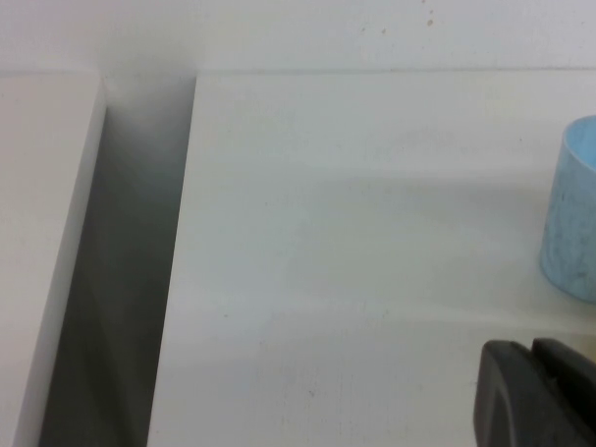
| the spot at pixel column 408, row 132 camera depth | 502 mm |
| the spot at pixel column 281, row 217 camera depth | 408 mm |
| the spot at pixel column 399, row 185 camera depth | 441 mm |
